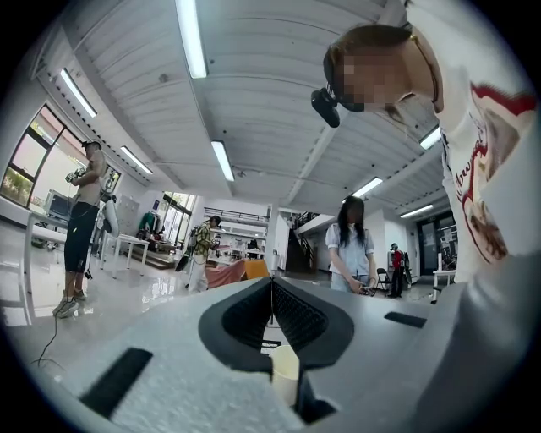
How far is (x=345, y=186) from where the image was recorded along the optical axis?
314.0 centimetres

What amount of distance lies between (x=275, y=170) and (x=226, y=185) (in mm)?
1518

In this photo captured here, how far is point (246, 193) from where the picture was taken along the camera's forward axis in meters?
4.360

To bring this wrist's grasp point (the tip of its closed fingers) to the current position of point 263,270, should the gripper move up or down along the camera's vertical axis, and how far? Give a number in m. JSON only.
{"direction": "down", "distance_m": 0.826}

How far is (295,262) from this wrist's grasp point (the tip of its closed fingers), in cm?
597.2

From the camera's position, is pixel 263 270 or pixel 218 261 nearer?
pixel 263 270

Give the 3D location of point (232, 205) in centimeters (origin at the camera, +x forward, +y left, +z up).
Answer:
(602.6, 183.4, 52.7)

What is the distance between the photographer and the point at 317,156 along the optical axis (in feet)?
6.920

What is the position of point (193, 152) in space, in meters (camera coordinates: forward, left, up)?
(2.520, 1.778, 1.471)

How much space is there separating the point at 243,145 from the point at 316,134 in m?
1.384

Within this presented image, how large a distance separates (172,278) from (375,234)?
639.4cm

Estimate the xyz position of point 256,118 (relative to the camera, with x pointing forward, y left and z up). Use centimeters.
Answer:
(172.6, 22.4, 154.0)

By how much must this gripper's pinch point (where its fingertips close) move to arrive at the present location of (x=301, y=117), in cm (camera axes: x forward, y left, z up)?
(150.3, -45.4, 154.6)

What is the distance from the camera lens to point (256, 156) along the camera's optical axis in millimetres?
2570

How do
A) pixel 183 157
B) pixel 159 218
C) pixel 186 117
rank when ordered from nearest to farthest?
1. pixel 186 117
2. pixel 183 157
3. pixel 159 218

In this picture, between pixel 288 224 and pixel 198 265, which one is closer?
pixel 198 265

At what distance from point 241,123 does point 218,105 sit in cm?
46.5

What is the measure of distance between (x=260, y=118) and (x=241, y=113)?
31.5cm

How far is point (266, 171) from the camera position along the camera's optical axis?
10.024ft

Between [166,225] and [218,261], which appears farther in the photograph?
[166,225]

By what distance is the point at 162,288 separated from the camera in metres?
1.816

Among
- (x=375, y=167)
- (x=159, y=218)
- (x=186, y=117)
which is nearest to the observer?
(x=186, y=117)

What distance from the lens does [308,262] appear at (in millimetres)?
5715

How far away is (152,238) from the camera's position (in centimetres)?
406.7

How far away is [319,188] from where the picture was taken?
11.355 feet

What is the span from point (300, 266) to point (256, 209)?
3.441m

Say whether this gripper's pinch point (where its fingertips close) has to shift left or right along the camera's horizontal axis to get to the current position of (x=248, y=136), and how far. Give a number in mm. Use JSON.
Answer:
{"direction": "left", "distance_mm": 403}
